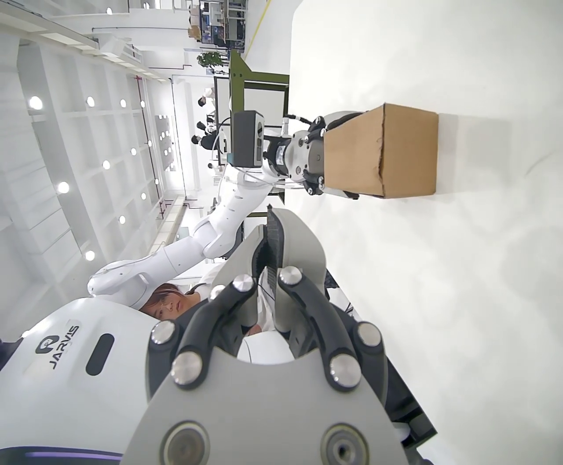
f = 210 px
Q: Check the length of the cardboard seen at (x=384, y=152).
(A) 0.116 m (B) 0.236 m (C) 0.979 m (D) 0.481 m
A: (A) 0.116 m
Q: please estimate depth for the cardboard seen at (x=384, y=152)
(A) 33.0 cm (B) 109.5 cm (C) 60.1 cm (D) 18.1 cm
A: (D) 18.1 cm
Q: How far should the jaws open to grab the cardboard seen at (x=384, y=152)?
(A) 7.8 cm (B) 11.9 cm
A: (A) 7.8 cm
